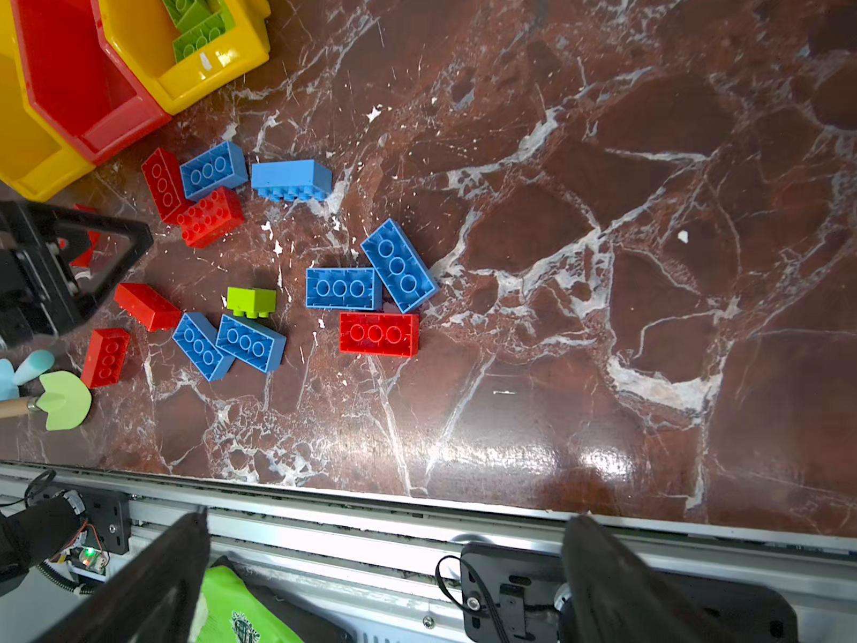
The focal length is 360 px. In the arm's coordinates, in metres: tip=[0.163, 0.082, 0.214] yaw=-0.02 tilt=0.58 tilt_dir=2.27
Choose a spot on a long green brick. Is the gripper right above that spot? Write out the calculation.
Long green brick: at (217, 23)
Where the gripper would land: (479, 380)
Offset right in the image ≈ -0.237 m
Offset up in the image ≈ 0.302 m
Image right, in the arm's axes = (cos(yaw), sin(yaw)) = (cos(-0.02), sin(-0.02)) = (1.000, -0.020)
Image up, in the arm's axes = (-sin(yaw), cos(yaw)) = (0.020, 1.000)
Move = offset right × image right + offset up × image up = -0.237 × (1.000, -0.020) + 0.302 × (0.020, 1.000) = (-0.231, 0.307) m
Target = tip + move = (0.163, 0.082) + (-0.231, 0.307) = (-0.068, 0.389) m
Distance to move = √((-0.231)² + 0.307²) = 0.384 m
Lined up (within 0.02 m)? 0.384 ≥ 0.02, so no
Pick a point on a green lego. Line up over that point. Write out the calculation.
Green lego: at (252, 302)
Where the gripper would land: (479, 380)
Offset right in the image ≈ -0.194 m
Offset up in the image ≈ 0.058 m
Image right, in the arm's axes = (cos(yaw), sin(yaw)) = (cos(-0.02), sin(-0.02)) = (1.000, -0.020)
Image up, in the arm's axes = (-sin(yaw), cos(yaw)) = (0.020, 1.000)
Move = offset right × image right + offset up × image up = -0.194 × (1.000, -0.020) + 0.058 × (0.020, 1.000) = (-0.193, 0.062) m
Target = tip + move = (0.163, 0.082) + (-0.193, 0.062) = (-0.030, 0.144) m
Distance to move = √((-0.193)² + 0.062²) = 0.203 m
Lined up to begin with (within 0.02 m)? 0.203 ≥ 0.02, so no
